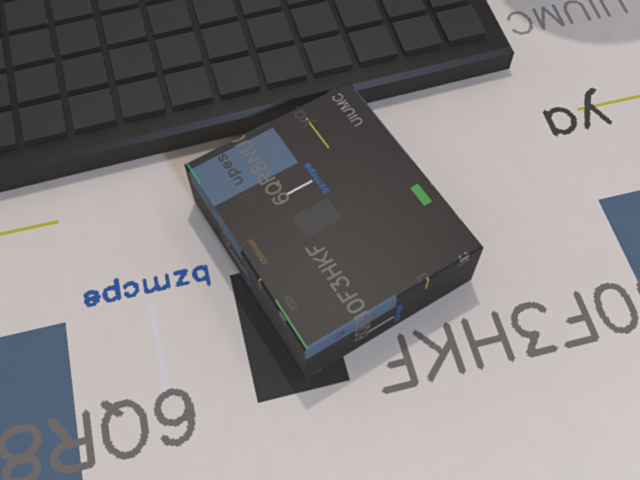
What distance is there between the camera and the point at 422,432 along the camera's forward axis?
0.26 meters

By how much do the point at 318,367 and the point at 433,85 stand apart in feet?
0.43

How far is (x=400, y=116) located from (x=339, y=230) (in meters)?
0.08

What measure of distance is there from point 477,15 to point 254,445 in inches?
7.62

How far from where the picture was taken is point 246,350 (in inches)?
10.85

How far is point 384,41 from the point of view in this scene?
319 mm

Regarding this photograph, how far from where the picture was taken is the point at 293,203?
272 mm

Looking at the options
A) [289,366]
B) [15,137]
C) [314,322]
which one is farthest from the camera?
[15,137]

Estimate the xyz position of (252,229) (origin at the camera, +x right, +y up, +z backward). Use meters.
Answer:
(-0.023, 0.004, -0.267)

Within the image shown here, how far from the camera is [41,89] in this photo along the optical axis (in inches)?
12.14

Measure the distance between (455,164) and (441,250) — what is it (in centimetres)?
6.0

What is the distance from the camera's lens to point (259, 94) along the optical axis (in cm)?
31.0

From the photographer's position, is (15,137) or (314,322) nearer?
(314,322)

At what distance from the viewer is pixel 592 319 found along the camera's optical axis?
0.28 metres

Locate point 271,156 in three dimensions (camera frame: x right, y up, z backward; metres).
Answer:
(-0.017, 0.030, -0.281)

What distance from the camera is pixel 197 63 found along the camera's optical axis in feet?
1.03

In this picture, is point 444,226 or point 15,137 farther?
point 15,137

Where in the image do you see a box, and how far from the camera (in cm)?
[332, 226], 26.7 cm
